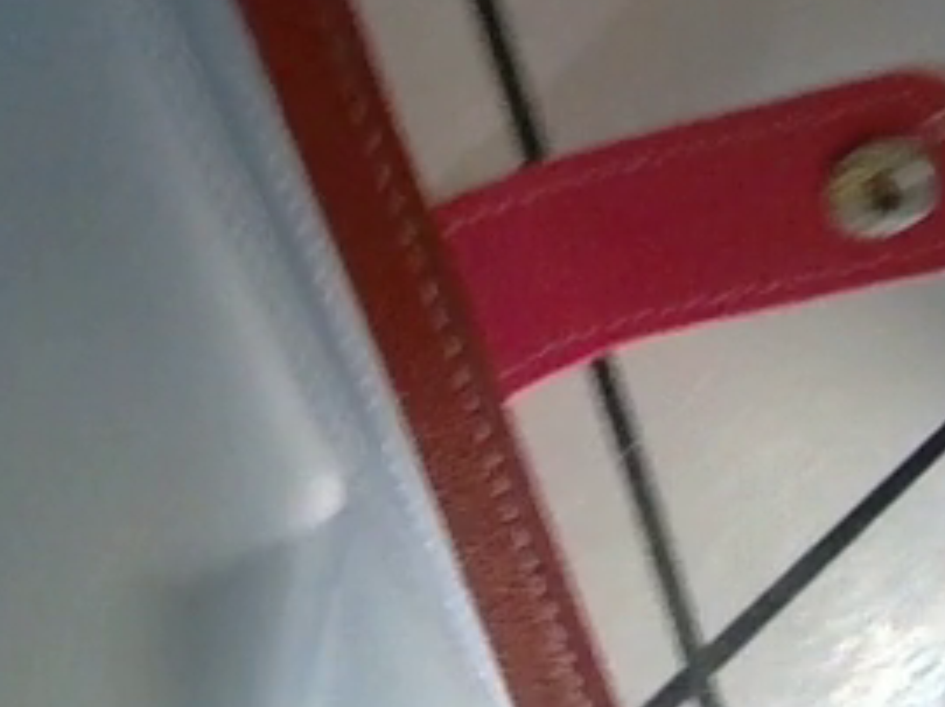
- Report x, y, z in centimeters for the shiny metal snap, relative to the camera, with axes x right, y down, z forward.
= (4.4, -1.2, 13.5)
